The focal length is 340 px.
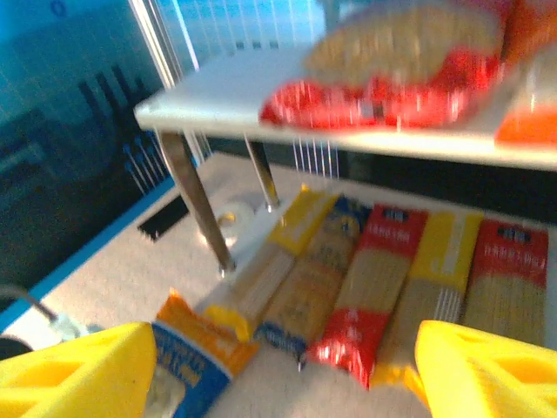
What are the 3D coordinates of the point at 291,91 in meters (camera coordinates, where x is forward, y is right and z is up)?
(0.274, 0.010, 0.097)

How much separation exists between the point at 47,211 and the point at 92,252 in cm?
12.8

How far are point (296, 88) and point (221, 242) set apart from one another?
0.981 ft

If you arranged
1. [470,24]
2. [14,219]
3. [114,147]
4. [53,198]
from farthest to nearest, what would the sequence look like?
[114,147], [53,198], [14,219], [470,24]

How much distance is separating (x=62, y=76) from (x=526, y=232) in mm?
850

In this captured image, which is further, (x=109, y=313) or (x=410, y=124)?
(x=109, y=313)

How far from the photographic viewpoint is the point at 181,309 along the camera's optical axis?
0.537 metres

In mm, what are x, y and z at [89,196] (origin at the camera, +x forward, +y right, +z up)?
(770, -434, 37)

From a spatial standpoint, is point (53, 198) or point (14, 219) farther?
point (53, 198)

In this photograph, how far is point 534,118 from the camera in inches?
7.50

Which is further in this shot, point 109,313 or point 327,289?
point 109,313

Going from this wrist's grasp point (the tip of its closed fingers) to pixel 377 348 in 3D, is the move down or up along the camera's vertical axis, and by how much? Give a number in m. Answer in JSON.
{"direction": "down", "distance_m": 0.122}

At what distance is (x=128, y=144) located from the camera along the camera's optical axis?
820mm

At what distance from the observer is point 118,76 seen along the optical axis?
2.495 ft

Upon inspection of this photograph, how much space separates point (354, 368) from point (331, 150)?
1.587ft

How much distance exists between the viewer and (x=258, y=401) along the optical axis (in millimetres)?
458

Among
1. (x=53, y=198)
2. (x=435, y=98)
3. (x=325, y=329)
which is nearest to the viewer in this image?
(x=435, y=98)

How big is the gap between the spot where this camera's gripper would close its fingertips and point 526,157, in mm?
195

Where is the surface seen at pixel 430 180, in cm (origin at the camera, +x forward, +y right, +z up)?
(65.1, 28.9, 6.1)

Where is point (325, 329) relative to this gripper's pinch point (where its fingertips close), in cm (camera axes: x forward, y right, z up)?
(33.5, 5.6, -11.3)

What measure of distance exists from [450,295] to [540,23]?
29.3 centimetres

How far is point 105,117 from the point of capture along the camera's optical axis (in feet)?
2.490

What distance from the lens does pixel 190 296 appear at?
2.000ft

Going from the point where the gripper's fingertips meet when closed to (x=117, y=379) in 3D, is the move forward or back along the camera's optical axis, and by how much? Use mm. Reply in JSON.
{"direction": "back", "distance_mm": 19}

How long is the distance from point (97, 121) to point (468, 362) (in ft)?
2.759

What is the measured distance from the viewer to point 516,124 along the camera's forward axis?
0.195 meters

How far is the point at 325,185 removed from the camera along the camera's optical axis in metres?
0.773
